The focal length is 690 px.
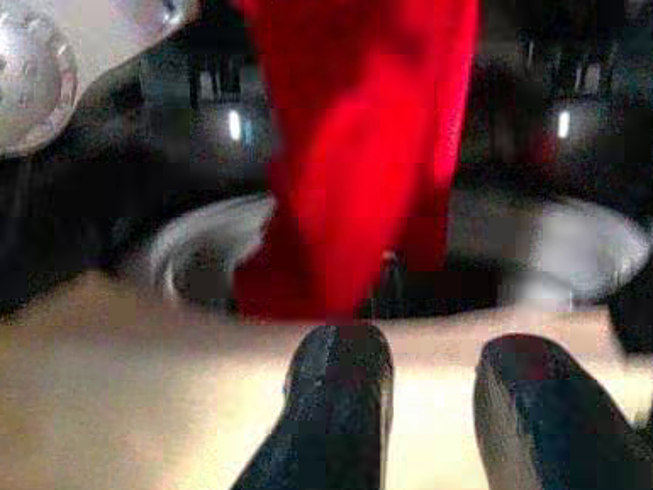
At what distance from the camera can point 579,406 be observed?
0.07 meters

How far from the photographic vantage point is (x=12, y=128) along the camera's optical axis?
10.56 inches

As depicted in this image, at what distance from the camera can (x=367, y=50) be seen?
439 millimetres

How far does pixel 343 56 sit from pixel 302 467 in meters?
0.40

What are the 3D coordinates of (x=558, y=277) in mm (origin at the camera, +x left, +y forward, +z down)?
(-209, 602, 29)

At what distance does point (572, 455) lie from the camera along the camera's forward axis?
0.07m

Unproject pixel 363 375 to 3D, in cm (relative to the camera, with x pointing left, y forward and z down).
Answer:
(-0.5, 8.3, 1.6)

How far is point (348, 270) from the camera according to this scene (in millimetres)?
486

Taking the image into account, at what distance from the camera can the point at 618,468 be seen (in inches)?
2.45

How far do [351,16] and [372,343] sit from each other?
37.1 cm

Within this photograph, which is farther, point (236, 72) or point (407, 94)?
point (236, 72)

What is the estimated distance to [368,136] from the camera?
455 millimetres

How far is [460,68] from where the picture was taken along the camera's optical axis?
0.47 m

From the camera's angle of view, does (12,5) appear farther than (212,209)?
No

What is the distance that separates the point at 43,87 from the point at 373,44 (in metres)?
0.23

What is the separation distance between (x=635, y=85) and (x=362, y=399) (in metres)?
0.63

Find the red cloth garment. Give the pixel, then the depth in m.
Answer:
[355,97], 0.446 m

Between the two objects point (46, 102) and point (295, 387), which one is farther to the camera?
point (46, 102)
